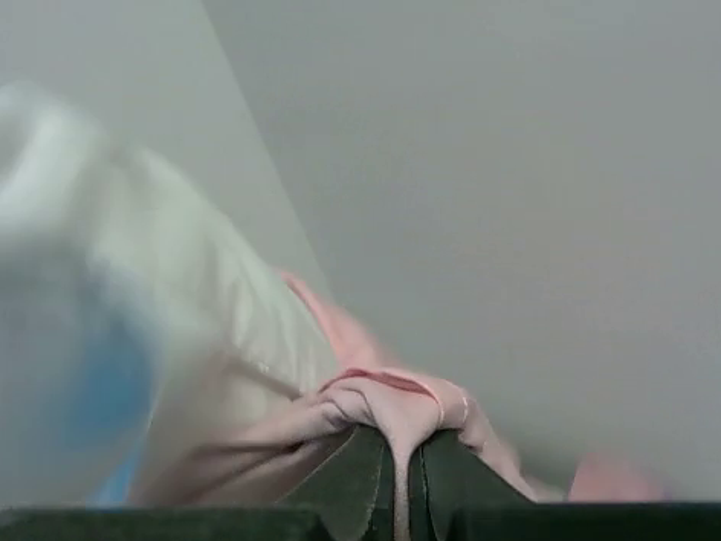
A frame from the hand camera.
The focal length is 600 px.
how much behind the spot at pixel column 5, row 540 is the spot at pixel column 552, row 245
Report lengths in cm. Answer: 63.5cm.
how much behind the spot at pixel column 675, row 419 is the spot at pixel column 562, row 469
Report lengths in cm. Answer: 17.7cm.
how much behind the spot at pixel column 680, row 307 is the spot at pixel column 394, row 294
Report lengths in cm. Answer: 32.1cm.
Estimate the camera's range to the spot at pixel column 550, row 135. Report lengths in cm. Answer: 60.5cm.
How long would a straight line from the spot at pixel column 562, row 469 to the spot at pixel column 550, row 135 be, in cm? Answer: 49.7cm.
